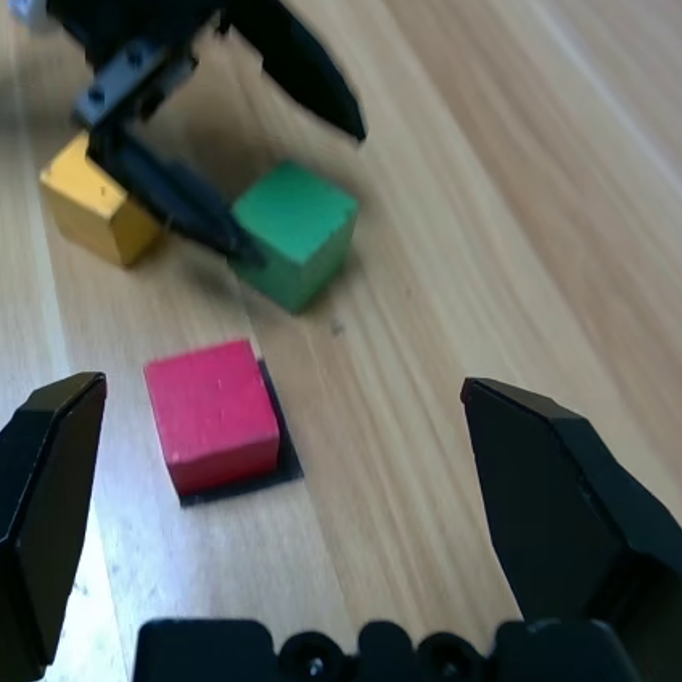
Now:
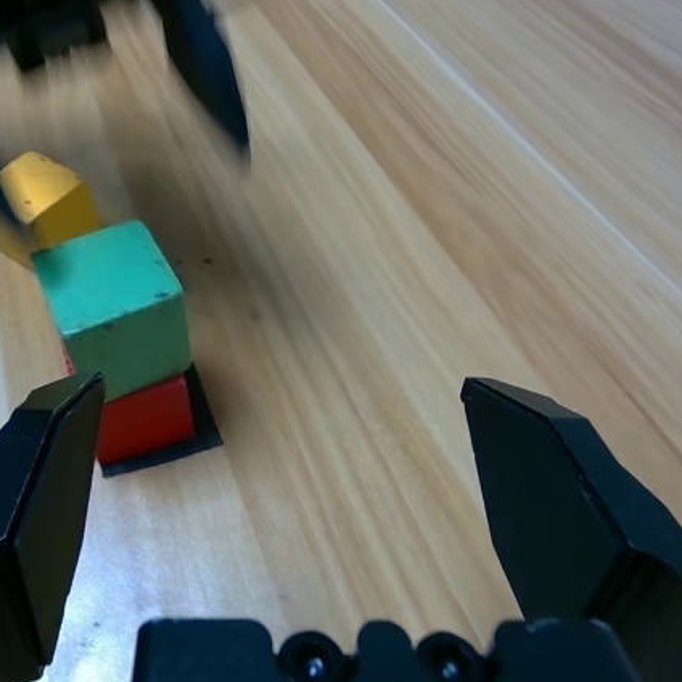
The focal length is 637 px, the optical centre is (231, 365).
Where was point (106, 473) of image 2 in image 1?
[184, 502]
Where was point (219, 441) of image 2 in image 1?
[300, 473]
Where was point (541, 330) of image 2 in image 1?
[640, 366]
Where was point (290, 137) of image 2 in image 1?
[373, 107]
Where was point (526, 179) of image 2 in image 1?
[634, 179]
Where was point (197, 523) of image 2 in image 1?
[278, 562]
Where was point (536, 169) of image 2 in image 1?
[645, 167]
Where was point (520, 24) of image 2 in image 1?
out of view
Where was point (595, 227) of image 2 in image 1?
out of view
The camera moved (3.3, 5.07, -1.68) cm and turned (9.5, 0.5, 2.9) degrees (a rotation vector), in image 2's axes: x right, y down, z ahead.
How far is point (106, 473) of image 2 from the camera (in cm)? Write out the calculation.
Match in image 1: (184, 502)
Lens distortion: small
With the camera's turn undone = (184, 502) rotated by (-9.5, -0.5, -2.9) degrees = (186, 620)
Parallax in y = 620 - 473 = 147 px
Pixels from centre = 620 - 365 = 255 px
Depth = (focal length · move down - pixels from centre · move ahead) / parallax = (637 · 5.07 - 255 · (-1.68)) / 147 = (3229.59 - (-428.4)) / 147 = 3657.99 / 147 = 24.9 cm
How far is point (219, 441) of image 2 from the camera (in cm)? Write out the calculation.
Match in image 1: (300, 473)
Lens distortion: small
With the camera's turn undone = (300, 473) rotated by (-9.5, -0.5, -2.9) degrees = (306, 582)
Parallax in y = 582 - 441 = 141 px
Pixels from centre = 582 - 365 = 217 px
Depth = (focal length · move down - pixels from centre · move ahead) / parallax = (637 · 5.07 - 217 · (-1.68)) / 141 = (3229.59 - (-364.56)) / 141 = 3594.15 / 141 = 25.5 cm
